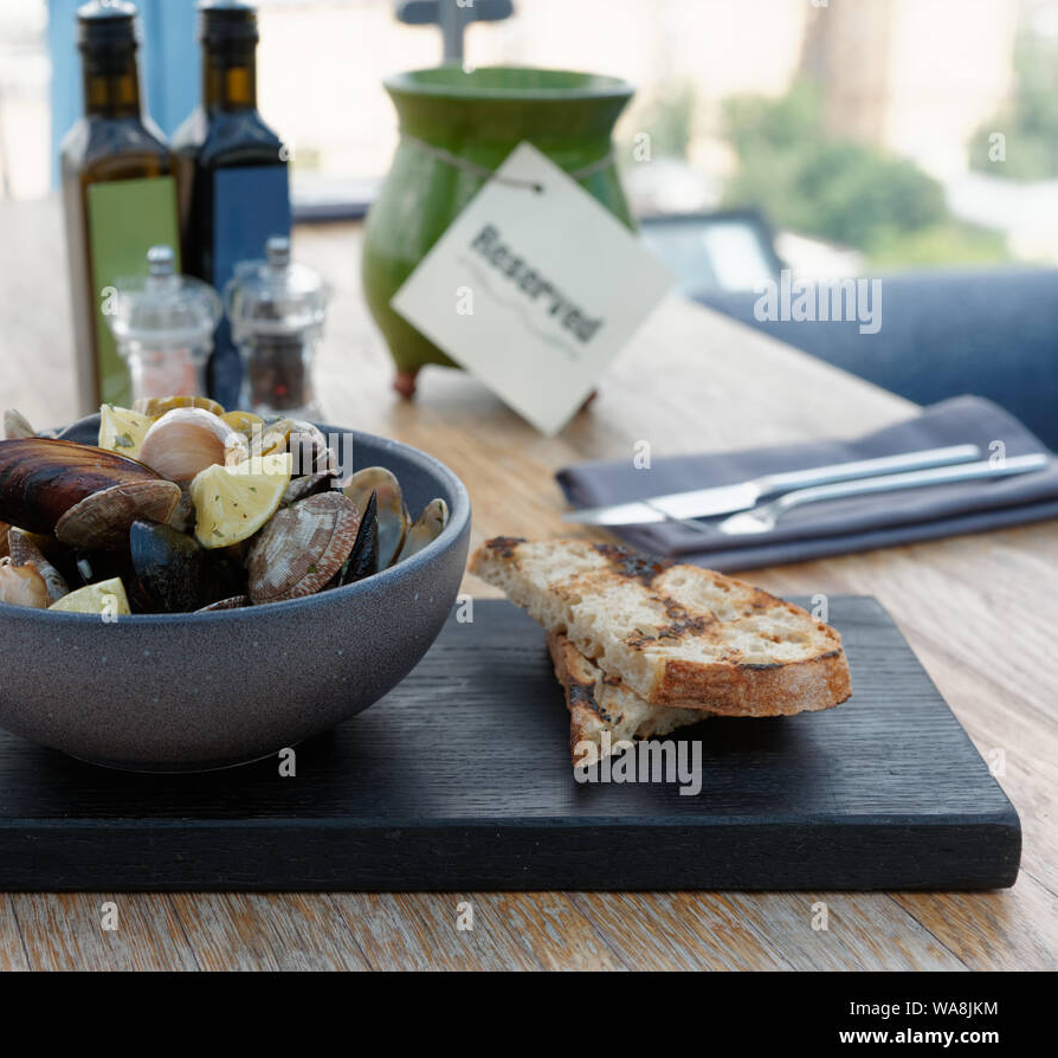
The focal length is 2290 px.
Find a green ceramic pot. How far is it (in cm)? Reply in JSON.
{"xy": [482, 141], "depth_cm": 107.0}
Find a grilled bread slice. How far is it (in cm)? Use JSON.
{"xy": [673, 627], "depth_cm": 74.4}
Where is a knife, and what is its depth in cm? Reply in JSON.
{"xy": [765, 488], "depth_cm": 93.9}
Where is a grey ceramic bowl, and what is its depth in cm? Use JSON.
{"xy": [179, 653], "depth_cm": 65.1}
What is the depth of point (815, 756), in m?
0.713
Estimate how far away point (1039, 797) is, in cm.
72.5
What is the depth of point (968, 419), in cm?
100.4
